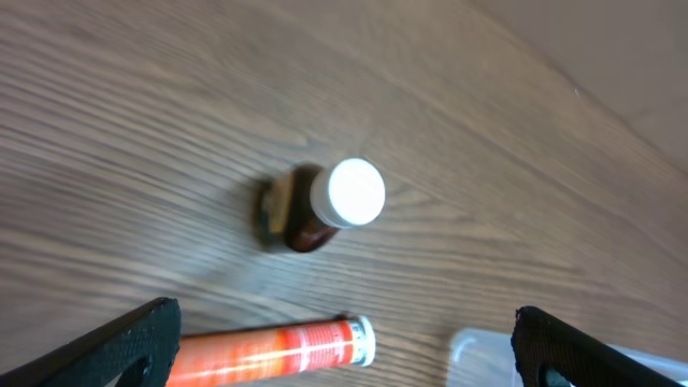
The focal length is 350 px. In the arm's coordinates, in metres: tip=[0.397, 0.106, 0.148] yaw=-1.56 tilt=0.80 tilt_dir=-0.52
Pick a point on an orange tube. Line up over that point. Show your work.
Orange tube: pixel (220, 359)
Where the gripper would land: (234, 289)
Offset right in the image ≈ -0.009 m
Offset up in the image ≈ -0.038 m
Image right, in the arm's axes = (cos(yaw), sin(yaw)) = (cos(-1.56), sin(-1.56)) = (0.011, -1.000)
Image up, in the arm's axes = (-sin(yaw), cos(yaw)) = (1.000, 0.011)
Move = offset right · image right + offset up · image up = -0.009 · (0.011, -1.000) + (-0.038) · (1.000, 0.011) = (-0.038, 0.009) m
New position = tip + move = (0.397, 0.106) + (-0.038, 0.009) = (0.359, 0.115) m
Distance to move = √((-0.038)² + 0.009²) = 0.039 m
Lined up already (within 0.02 m)? 0.039 ≥ 0.02, so no
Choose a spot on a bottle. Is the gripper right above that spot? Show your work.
Bottle: pixel (320, 200)
Where the gripper would land: (234, 289)
Offset right in the image ≈ 0.014 m
Offset up in the image ≈ 0.043 m
Image right, in the arm's axes = (cos(yaw), sin(yaw)) = (cos(-1.56), sin(-1.56)) = (0.011, -1.000)
Image up, in the arm's axes = (-sin(yaw), cos(yaw)) = (1.000, 0.011)
Move = offset right · image right + offset up · image up = 0.014 · (0.011, -1.000) + 0.043 · (1.000, 0.011) = (0.043, -0.014) m
New position = tip + move = (0.397, 0.106) + (0.043, -0.014) = (0.440, 0.092) m
Distance to move = √(0.043² + (-0.014)²) = 0.045 m
Lined up (within 0.02 m)? 0.045 ≥ 0.02, so no
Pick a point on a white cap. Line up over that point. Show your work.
White cap: pixel (347, 188)
Where the gripper would land: (234, 289)
Offset right in the image ≈ 0.024 m
Offset up in the image ≈ 0.048 m
Image right, in the arm's axes = (cos(yaw), sin(yaw)) = (cos(-1.56), sin(-1.56)) = (0.011, -1.000)
Image up, in the arm's axes = (-sin(yaw), cos(yaw)) = (1.000, 0.011)
Move = offset right · image right + offset up · image up = 0.024 · (0.011, -1.000) + 0.048 · (1.000, 0.011) = (0.048, -0.023) m
New position = tip + move = (0.397, 0.106) + (0.048, -0.023) = (0.445, 0.083) m
Distance to move = √(0.048² + (-0.023)²) = 0.053 m
Lined up already (within 0.02 m)? 0.053 ≥ 0.02, so no
